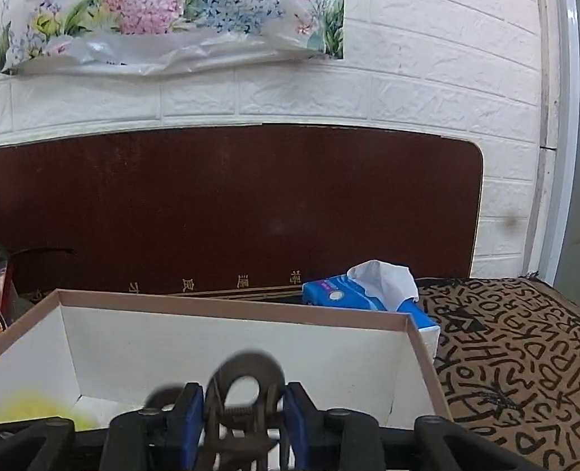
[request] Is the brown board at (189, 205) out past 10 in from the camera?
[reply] yes
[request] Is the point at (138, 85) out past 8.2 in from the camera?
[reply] yes
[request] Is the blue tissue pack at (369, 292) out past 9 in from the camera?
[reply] yes
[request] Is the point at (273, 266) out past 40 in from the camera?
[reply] no
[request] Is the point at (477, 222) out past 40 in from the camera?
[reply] no
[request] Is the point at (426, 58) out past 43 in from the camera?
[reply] no
